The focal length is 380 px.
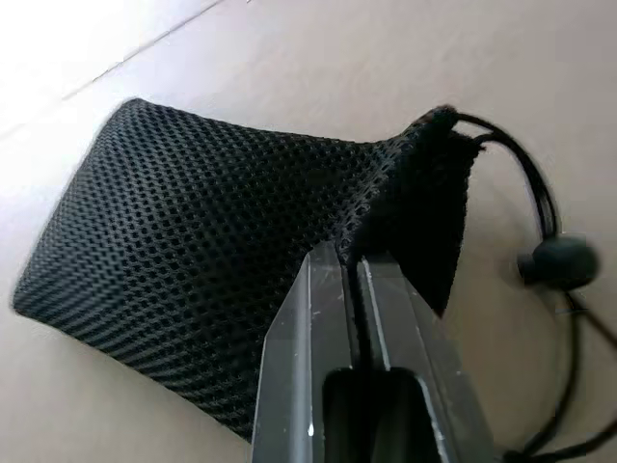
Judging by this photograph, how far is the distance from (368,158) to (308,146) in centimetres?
2.2

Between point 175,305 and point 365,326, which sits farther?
point 175,305

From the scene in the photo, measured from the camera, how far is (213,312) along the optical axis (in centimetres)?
11.5

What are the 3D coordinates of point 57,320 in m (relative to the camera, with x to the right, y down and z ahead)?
(-0.094, 0.033, 0.142)

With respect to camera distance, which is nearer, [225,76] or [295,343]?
[295,343]

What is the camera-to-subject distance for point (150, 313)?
114 mm

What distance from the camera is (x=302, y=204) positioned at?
11.5cm

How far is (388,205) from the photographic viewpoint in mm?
87

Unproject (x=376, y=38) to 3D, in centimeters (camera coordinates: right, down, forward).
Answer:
(3.4, -9.9, 19.2)

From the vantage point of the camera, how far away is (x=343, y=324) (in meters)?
0.06

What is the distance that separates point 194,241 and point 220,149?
3.8 centimetres

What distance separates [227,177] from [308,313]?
7.3 cm

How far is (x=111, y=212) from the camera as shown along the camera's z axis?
0.427ft

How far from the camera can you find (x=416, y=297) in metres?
0.07

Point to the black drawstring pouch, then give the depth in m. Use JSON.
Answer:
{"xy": [222, 260], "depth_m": 0.114}

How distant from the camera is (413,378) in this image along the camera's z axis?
5.6cm

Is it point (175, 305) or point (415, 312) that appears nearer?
point (415, 312)

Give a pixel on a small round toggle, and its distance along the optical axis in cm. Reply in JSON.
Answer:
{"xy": [562, 258], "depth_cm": 11.0}

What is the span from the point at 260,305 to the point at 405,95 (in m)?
0.12
